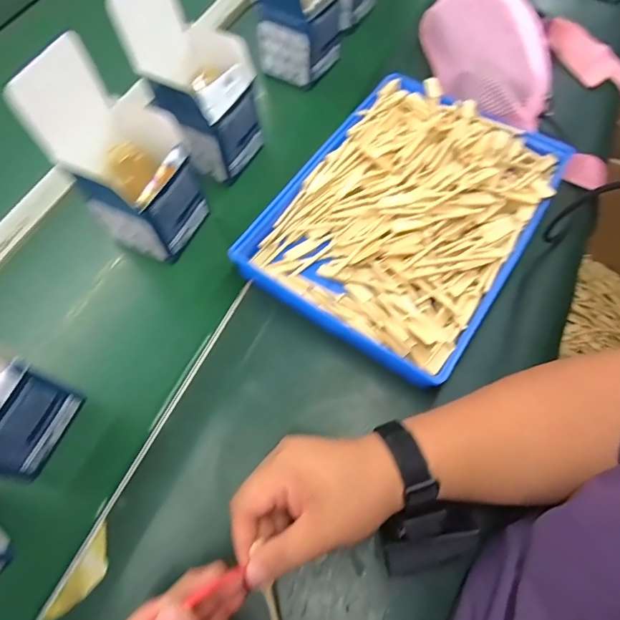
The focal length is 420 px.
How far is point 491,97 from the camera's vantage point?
0.477 metres

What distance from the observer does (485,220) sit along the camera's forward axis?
0.436 m

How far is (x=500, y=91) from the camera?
1.560ft

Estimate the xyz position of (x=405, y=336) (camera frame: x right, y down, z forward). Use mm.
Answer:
(87, 24, 385)

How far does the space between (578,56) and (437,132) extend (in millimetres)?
300

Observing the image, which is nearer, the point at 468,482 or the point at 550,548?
the point at 550,548

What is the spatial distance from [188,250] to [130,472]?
24.2 centimetres

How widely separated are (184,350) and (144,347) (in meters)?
0.041

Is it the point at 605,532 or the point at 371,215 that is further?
the point at 371,215

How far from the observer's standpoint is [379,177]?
1.496ft

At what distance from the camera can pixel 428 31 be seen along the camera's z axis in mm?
579

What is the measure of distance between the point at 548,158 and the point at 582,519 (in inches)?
14.93

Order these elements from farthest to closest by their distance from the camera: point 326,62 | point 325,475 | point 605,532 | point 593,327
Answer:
point 593,327 → point 326,62 → point 325,475 → point 605,532

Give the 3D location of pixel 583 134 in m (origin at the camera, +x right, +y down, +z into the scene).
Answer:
(0.375, -0.240, 0.577)

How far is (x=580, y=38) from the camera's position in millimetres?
563

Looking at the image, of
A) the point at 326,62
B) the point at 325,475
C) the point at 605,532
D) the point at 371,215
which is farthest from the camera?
the point at 326,62

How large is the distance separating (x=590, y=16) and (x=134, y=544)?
0.938 metres

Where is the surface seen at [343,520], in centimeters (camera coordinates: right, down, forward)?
(2.3, 14.3, 28.6)

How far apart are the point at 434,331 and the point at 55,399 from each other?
0.333 m

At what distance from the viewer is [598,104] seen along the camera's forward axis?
560 millimetres

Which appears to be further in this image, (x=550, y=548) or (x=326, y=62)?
(x=326, y=62)

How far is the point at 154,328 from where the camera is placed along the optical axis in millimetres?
450

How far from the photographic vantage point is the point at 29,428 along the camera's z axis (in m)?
0.338
